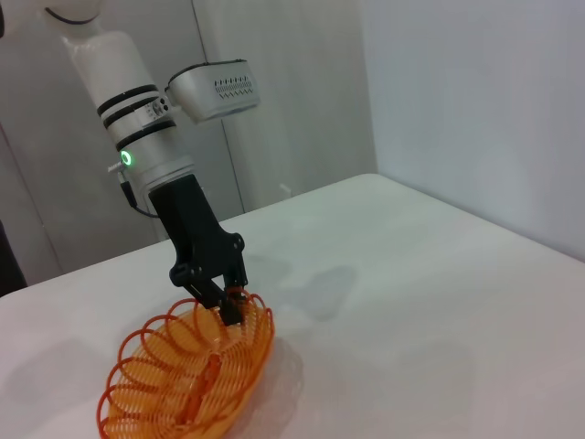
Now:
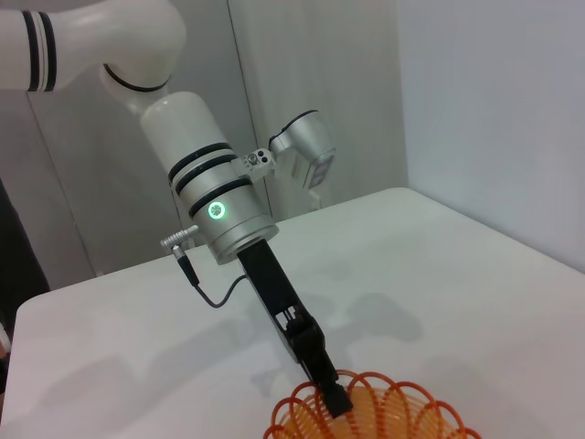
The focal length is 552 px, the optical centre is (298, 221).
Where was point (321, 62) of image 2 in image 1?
[286, 54]
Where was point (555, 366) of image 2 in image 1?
[518, 332]
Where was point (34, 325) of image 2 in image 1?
[4, 320]
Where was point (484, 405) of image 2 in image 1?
[452, 371]
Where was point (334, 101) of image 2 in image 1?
[301, 93]
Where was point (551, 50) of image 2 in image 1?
[506, 30]
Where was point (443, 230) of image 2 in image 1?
[410, 212]
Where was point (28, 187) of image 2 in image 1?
out of view
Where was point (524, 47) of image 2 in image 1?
[480, 27]
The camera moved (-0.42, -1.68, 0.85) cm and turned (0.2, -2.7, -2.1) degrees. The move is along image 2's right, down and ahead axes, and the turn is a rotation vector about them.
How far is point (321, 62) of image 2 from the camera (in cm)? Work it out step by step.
Match in image 1: (286, 54)
Lens distortion: small
Corrected for the turn = (286, 54) rotated by (-0.2, 2.7, 2.1) degrees = (318, 56)
Parallax in y = 56 − 62 = -6 px, too small to triangulate
Estimated depth ≈ 135.9 cm
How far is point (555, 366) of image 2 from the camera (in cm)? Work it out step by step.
Match in image 1: (518, 332)
Lens distortion: small
Corrected for the turn = (518, 332) rotated by (-0.2, 2.7, 2.1) degrees = (545, 345)
Parallax in y = 345 − 366 = -21 px
Pixels from centre = 345 − 221 = 124 px
Depth = (focal length × move down − pixels from centre × move ahead) / parallax = (552 × (-1.68) − 124 × 0.85) / (-21) = (-927.36 − 105.4) / (-21) = -1032.76 / (-21) = 49.2 cm
